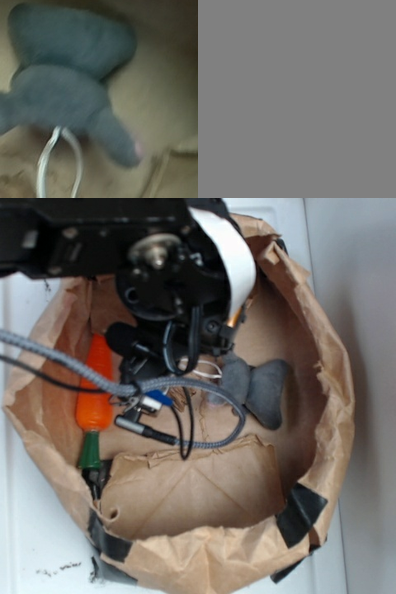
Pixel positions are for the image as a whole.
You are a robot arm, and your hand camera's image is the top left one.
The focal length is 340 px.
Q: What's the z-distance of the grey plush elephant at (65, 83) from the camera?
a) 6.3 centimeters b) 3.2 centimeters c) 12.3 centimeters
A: c
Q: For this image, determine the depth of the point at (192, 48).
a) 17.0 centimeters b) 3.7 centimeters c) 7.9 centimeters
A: a
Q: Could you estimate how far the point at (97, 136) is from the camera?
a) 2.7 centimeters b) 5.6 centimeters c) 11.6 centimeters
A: c
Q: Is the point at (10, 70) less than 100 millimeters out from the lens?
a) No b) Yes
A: a
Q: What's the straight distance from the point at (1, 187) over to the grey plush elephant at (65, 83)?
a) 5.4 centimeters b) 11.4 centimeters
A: a
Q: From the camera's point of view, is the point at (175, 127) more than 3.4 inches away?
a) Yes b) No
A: a
